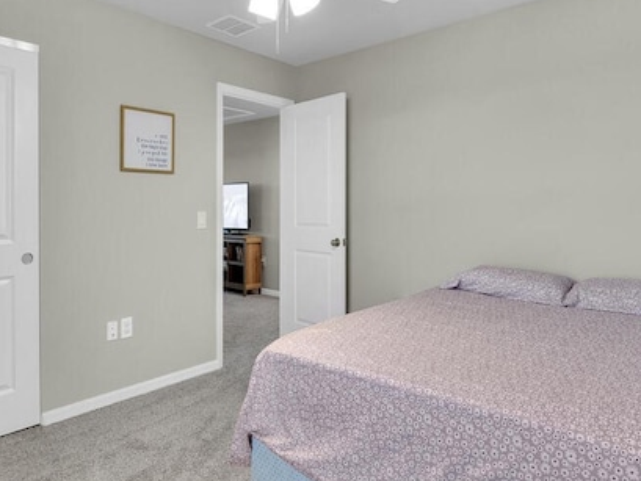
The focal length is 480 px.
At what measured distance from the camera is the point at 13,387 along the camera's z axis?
8.48 ft

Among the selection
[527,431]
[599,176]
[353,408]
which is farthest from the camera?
[599,176]

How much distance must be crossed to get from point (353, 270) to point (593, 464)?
2.78 metres

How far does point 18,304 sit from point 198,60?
1.93 m

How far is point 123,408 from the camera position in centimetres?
296

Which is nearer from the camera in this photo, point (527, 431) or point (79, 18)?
point (527, 431)

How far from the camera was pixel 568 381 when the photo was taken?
4.78 feet

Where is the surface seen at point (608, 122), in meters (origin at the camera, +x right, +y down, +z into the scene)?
(1.60, -0.66, 2.63)

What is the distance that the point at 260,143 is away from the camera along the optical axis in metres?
6.36

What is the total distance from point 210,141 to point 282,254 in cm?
117

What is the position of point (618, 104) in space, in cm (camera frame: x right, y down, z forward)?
(163, -75, 258)

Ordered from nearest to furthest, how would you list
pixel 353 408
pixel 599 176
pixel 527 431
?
pixel 527 431
pixel 353 408
pixel 599 176

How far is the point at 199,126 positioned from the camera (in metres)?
3.37

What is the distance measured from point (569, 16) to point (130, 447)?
3.35 meters

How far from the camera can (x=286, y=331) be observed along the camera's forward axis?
13.6 ft

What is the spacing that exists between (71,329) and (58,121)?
1.19 meters

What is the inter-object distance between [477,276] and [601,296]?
659mm

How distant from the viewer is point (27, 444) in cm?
250

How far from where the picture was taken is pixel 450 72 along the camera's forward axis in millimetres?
3231

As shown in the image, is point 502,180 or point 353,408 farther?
point 502,180

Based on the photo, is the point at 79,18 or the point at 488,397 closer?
the point at 488,397

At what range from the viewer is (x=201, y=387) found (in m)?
3.26

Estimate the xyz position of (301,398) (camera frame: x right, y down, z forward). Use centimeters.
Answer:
(-6, 52, 165)
